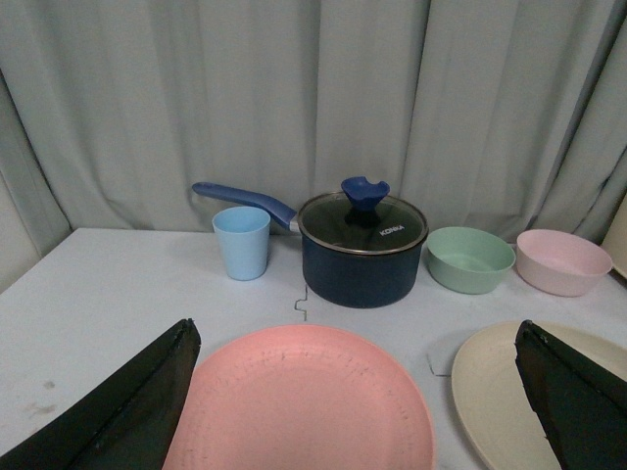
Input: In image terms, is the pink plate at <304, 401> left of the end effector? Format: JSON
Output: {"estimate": true}
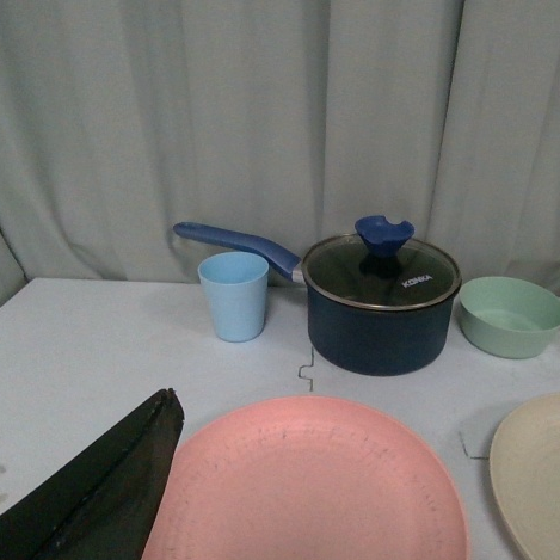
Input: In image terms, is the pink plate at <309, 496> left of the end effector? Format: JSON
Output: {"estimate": true}
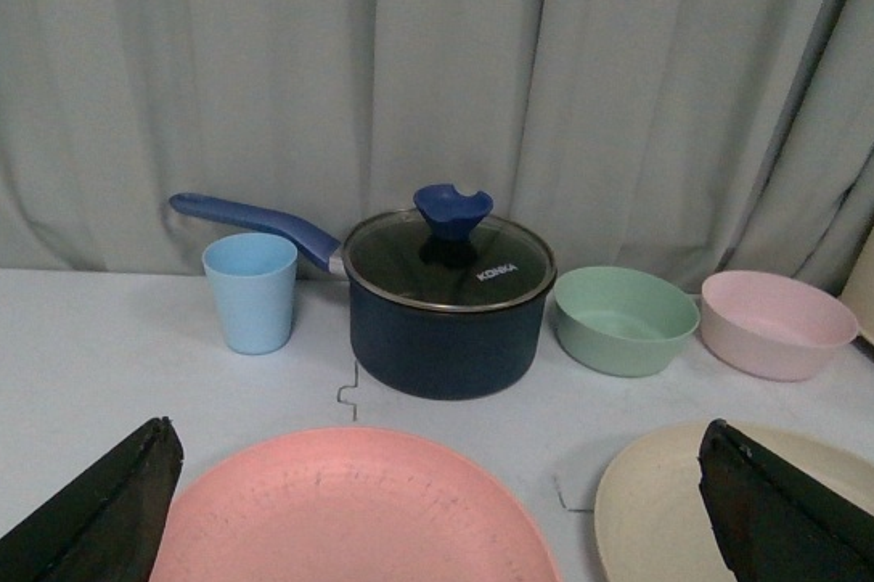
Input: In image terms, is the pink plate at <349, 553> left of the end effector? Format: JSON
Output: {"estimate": true}
